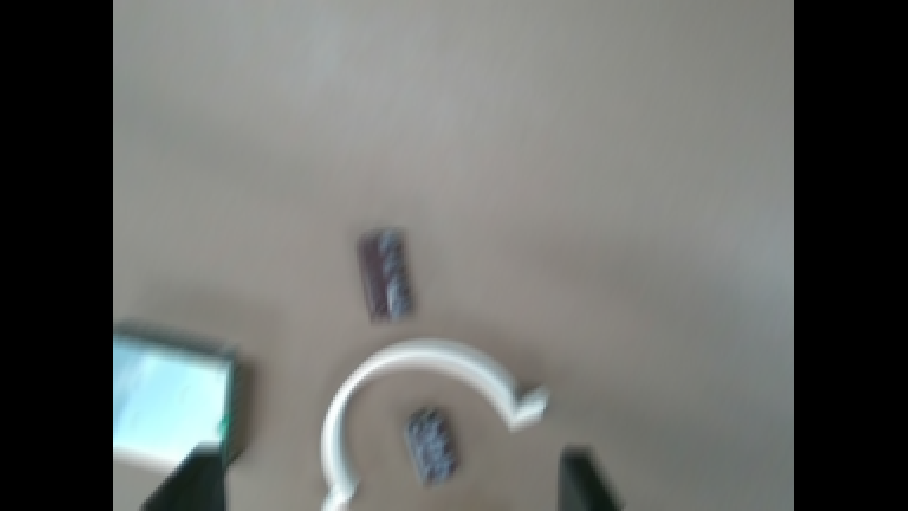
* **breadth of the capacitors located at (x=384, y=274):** 3.3 cm
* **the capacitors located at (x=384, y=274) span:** 6.3 cm
